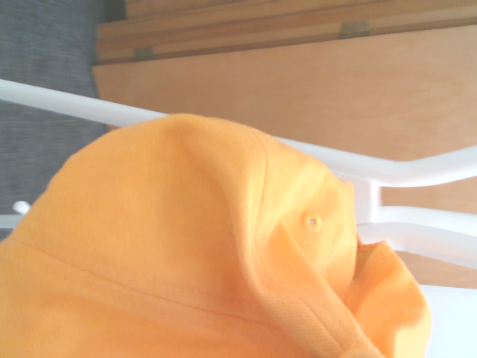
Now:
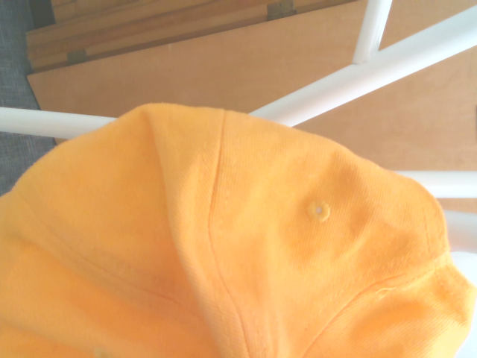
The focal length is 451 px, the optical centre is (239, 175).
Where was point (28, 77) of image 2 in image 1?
[93, 68]
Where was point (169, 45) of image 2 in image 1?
[236, 53]
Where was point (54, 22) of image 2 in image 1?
[125, 17]
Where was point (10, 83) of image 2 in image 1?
[77, 72]
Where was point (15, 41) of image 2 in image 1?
[85, 32]
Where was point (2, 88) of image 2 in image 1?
[69, 76]
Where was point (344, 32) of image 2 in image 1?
[417, 58]
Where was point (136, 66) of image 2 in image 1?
[200, 69]
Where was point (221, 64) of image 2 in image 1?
[286, 76]
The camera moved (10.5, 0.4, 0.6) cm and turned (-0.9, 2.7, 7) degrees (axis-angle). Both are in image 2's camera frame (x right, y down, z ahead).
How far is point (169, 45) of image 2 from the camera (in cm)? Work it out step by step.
Same point in image 1: (236, 53)
Lens distortion: small
Without the rotation = (236, 53) rotated by (0.9, -2.7, -7) degrees = (199, 48)
Parallax in x = 199 - 169 = 30 px
Pixels from centre = 199 - 239 = -40 px
Depth = (focal length * move right - pixels from centre * move ahead) / parallax = (451 * 10.5 - (-40) * 0.6) / 30 = (4735.5 - (-24)) / 30 = 4759.5 / 30 = 158.7 cm
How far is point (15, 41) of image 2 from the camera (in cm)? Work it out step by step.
Same point in image 1: (85, 32)
Lens distortion: small
Without the rotation = (85, 32) rotated by (0.9, -2.7, -7) degrees = (43, 43)
Parallax in x = 43 - 15 = 28 px
Pixels from centre = 43 - 239 = -196 px
Depth = (focal length * move right - pixels from centre * move ahead) / parallax = (451 * 10.5 - (-196) * 0.6) / 28 = (4735.5 - (-117.6)) / 28 = 4853.1 / 28 = 173.3 cm
